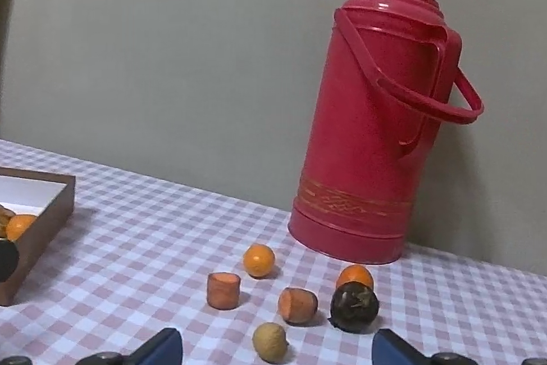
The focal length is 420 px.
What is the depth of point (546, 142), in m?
0.527
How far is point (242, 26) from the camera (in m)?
0.581
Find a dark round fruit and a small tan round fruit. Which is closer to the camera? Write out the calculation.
Dark round fruit: pixel (356, 305), depth ≈ 34.2 cm
Small tan round fruit: pixel (268, 341), depth ≈ 28.8 cm
Compare the depths: 28.8 < 34.2
Closer: small tan round fruit
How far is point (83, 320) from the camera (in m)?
0.289
